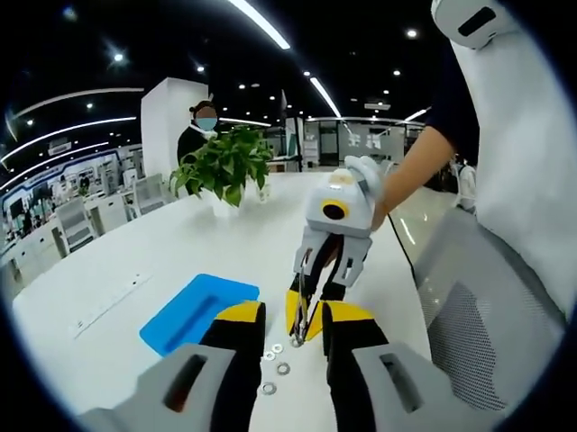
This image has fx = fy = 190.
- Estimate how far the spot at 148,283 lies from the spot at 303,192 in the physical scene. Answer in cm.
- That's roughly 87 centimeters.
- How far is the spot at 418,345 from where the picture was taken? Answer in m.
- It's about 0.18 meters away.
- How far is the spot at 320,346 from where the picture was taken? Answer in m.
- Somewhere near 0.22 meters.
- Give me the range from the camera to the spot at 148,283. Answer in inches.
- Approximately 13 inches.
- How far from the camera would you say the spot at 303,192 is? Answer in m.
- Around 1.05 meters.
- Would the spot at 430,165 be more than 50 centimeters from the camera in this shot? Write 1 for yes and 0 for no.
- 0
